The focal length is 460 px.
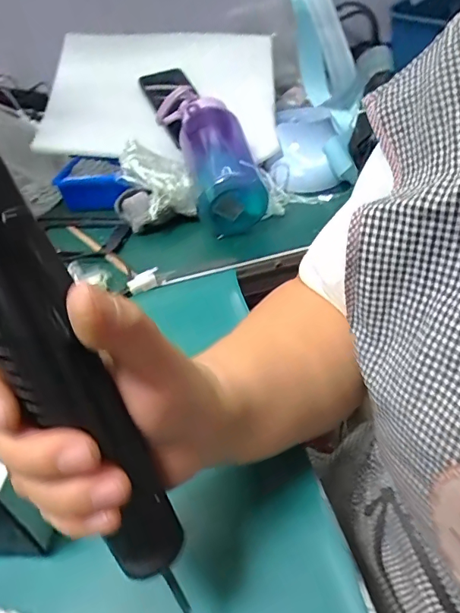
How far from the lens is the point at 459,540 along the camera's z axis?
0.24m

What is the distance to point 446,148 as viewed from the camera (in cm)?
24.8

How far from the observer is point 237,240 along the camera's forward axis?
1.863 ft

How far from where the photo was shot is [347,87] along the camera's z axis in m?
0.77

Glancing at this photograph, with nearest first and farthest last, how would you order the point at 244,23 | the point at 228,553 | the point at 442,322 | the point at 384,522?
the point at 442,322, the point at 228,553, the point at 384,522, the point at 244,23

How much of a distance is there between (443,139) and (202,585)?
300mm

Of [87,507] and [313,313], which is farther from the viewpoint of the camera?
[313,313]

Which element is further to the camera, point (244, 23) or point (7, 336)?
point (244, 23)

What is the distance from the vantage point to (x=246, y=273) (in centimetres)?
53.0

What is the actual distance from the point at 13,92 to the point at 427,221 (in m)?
0.91

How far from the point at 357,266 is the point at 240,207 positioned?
0.30 metres

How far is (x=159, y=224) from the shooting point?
597 millimetres

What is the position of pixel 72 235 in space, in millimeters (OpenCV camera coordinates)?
(-222, -100, 644)

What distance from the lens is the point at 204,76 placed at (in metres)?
0.69

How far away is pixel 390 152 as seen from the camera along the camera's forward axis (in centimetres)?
29.1

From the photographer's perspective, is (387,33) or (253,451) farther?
(387,33)

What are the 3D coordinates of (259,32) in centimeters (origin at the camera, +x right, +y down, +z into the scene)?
(4.8, -45.2, 75.1)

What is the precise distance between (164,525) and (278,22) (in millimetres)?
817

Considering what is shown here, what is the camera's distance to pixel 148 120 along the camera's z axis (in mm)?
984

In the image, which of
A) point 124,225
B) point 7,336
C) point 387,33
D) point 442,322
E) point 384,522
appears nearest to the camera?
point 7,336

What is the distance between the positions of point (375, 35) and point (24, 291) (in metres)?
0.94

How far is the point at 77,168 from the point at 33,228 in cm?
54.6

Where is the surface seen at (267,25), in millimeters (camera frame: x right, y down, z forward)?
(62, -467, 757)
